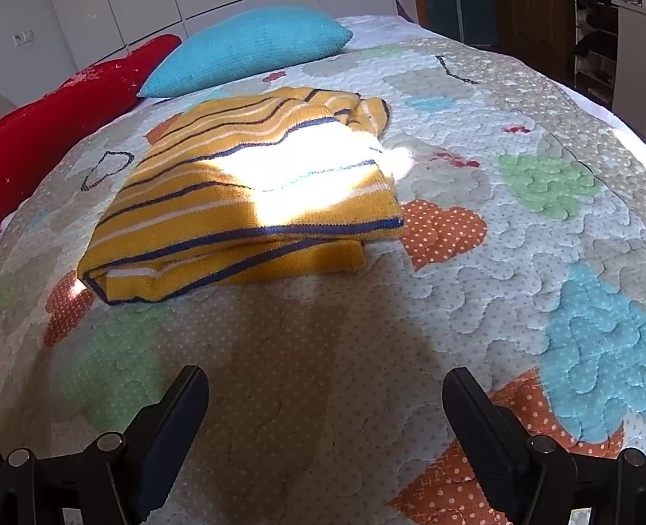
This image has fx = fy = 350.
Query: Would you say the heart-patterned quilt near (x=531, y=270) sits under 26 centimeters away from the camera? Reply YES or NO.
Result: YES
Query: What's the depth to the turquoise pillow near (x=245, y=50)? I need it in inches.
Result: approx. 22.4 inches
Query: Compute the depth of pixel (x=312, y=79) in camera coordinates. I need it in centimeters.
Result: approx. 48.7 centimeters
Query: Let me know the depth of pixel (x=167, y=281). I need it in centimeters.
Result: approx. 20.0 centimeters
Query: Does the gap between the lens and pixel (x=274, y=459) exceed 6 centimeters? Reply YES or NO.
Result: YES
